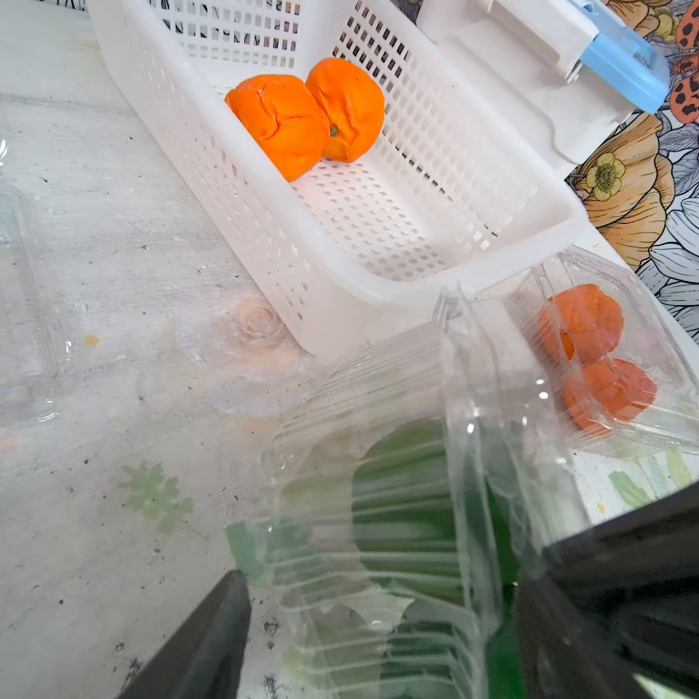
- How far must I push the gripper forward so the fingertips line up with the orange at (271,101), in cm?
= 25.8
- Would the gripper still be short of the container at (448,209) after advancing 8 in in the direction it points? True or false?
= true
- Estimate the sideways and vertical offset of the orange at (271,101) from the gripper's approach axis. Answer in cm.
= left 7.8 / up 10.6
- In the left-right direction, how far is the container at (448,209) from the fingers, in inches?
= right 2.2
